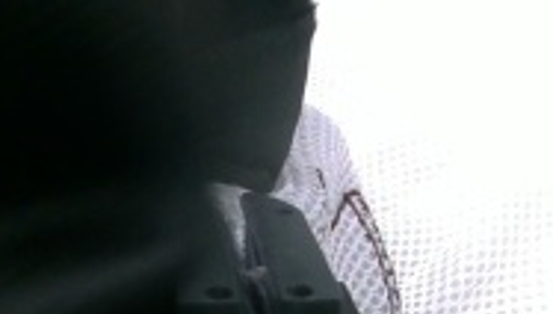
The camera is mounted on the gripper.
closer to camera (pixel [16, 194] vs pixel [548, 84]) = pixel [16, 194]
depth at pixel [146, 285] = 9 cm
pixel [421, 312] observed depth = 21 cm
